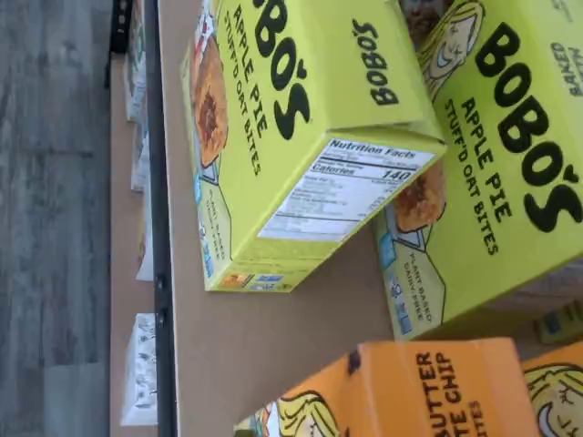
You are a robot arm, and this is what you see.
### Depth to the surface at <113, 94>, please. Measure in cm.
Depth: 111.5 centimetres.

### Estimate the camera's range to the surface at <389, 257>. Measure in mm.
The depth is 325 millimetres.

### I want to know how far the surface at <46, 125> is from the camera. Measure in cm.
111.1 centimetres from the camera.

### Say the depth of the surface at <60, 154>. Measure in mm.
Roughly 1092 millimetres from the viewpoint.

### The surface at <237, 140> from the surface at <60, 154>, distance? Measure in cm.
Straight line: 96.6 centimetres.

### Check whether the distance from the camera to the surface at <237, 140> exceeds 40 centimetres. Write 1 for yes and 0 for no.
0

